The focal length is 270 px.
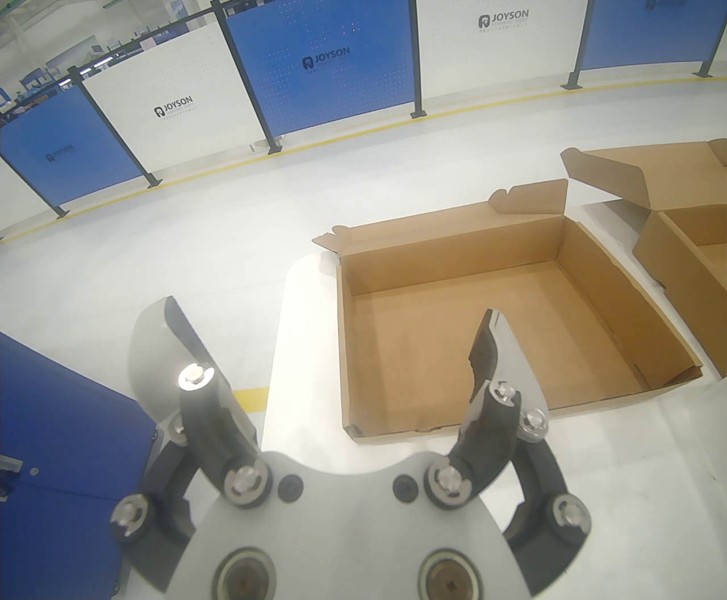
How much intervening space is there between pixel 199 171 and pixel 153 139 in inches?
19.85

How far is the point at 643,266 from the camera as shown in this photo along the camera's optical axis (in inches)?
13.63

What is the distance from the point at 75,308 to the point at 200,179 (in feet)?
5.501

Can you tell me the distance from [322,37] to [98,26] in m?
2.067

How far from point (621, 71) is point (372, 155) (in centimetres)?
256.1

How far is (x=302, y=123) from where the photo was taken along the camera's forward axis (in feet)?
8.775

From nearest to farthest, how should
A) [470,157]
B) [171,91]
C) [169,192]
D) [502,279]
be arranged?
[502,279] → [470,157] → [171,91] → [169,192]

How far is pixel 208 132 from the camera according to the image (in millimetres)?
2673

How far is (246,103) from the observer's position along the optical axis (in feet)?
8.158

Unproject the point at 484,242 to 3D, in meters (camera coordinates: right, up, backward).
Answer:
(0.183, 0.078, -0.371)

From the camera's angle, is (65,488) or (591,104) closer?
(65,488)

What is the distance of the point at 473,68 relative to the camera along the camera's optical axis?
2.300 m

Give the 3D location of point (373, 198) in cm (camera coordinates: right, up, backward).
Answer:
(15.2, 70.8, -188.9)

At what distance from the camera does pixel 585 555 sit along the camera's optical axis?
7.62 inches

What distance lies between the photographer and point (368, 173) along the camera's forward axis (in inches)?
83.38

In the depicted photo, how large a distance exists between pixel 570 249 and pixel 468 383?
231 mm

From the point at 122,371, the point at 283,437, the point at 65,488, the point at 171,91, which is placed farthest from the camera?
the point at 171,91

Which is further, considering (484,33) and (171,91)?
(171,91)

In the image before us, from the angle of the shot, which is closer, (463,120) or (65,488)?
(65,488)

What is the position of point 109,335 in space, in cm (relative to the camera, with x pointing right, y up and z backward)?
(-142.8, -21.1, -153.4)

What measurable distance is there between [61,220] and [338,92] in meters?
3.526

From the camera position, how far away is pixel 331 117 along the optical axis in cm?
263.9

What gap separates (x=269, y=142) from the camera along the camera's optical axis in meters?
2.807
